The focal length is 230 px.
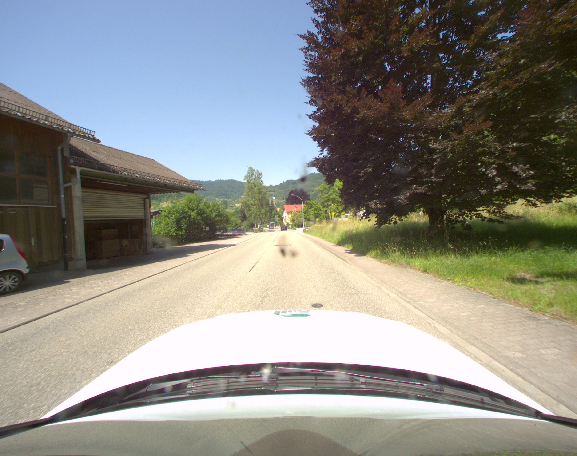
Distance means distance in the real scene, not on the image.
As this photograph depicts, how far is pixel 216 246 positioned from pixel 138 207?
260 inches

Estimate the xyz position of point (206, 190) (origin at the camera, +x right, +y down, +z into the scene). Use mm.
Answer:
(-6363, -2923, 17762)

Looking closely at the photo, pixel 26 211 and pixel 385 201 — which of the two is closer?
pixel 385 201

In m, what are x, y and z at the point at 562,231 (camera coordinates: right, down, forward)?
(9.40, 0.12, 7.79)

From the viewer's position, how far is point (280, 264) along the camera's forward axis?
888cm

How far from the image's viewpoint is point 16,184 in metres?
7.77

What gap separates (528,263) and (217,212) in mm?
32079

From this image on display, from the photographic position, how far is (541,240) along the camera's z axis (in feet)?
23.7

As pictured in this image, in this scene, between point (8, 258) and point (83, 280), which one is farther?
point (83, 280)

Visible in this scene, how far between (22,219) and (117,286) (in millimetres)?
4740

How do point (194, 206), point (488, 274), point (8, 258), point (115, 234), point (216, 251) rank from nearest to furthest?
point (488, 274) → point (8, 258) → point (216, 251) → point (115, 234) → point (194, 206)

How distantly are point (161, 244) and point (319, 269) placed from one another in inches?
840

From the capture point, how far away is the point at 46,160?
864cm

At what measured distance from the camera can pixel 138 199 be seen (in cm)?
1762

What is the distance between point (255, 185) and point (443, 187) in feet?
183

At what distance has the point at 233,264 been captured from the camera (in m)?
9.39

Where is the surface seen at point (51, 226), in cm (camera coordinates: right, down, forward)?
(-888, -5, 859)

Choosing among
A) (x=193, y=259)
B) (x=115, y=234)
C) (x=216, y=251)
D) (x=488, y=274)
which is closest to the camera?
(x=488, y=274)

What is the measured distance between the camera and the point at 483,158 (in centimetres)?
560

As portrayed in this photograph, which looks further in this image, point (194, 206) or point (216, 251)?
point (194, 206)

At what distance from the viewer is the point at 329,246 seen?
47.5 ft

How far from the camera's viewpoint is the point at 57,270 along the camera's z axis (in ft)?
29.2

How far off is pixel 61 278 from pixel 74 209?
3.33 meters
